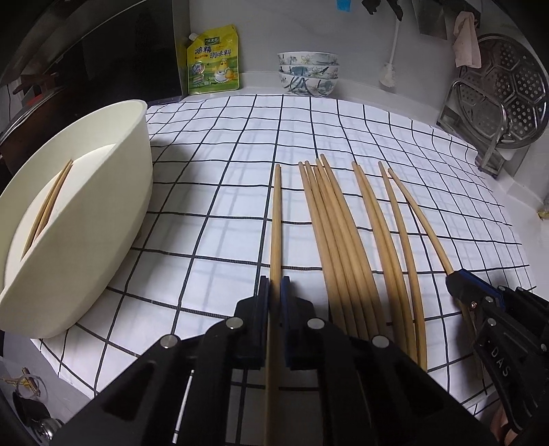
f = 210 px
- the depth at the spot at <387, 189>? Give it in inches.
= 7.6
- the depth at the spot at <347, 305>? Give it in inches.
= 4.7
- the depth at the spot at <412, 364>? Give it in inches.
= 2.0
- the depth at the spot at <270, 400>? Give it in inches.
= 3.3
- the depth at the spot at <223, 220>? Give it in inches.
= 6.4
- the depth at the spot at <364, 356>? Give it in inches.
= 2.5
